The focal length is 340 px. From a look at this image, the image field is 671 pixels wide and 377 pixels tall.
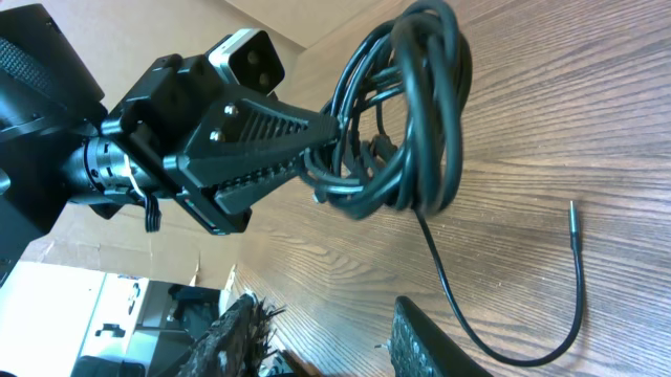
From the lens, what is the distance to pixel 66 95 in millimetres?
197

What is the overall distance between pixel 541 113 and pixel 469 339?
24.9 cm

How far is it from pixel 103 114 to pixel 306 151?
14.9cm

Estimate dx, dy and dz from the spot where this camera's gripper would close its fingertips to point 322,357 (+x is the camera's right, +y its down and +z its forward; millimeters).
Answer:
(-16, 239, 448)

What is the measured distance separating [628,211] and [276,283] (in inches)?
24.78

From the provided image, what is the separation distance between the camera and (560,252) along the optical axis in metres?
0.304

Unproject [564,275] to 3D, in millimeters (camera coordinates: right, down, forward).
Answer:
(204, 78, 296)

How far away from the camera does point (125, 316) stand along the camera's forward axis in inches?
124.07

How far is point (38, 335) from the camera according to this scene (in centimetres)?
283.7

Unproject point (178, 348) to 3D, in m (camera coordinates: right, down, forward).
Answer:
(-1.536, 1.616, 3.376)

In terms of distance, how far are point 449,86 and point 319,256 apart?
549 mm

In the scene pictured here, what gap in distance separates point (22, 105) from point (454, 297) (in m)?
0.401

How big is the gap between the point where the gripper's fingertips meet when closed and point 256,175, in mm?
106

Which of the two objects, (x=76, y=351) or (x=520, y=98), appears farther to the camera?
(x=76, y=351)

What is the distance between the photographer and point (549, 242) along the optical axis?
31.4cm

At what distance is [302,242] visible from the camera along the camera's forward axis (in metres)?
0.702

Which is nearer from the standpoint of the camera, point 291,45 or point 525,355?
point 525,355

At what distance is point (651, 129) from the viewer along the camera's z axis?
0.275m

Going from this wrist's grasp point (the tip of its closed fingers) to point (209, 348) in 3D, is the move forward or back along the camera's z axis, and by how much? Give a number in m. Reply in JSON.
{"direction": "back", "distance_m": 0.031}

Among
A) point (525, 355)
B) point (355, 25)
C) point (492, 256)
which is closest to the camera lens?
point (525, 355)

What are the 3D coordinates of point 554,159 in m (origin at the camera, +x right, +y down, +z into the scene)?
(0.218, -0.027, 0.332)

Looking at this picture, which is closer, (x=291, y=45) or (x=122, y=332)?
(x=291, y=45)

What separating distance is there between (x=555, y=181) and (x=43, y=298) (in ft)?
12.474

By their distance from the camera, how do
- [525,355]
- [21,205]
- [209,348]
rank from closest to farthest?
[209,348] < [21,205] < [525,355]

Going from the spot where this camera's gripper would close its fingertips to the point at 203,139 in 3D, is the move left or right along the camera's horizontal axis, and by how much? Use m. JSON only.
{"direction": "left", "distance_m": 0.065}

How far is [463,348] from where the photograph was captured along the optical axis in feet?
1.161

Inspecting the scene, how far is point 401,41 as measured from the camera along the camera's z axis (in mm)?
116
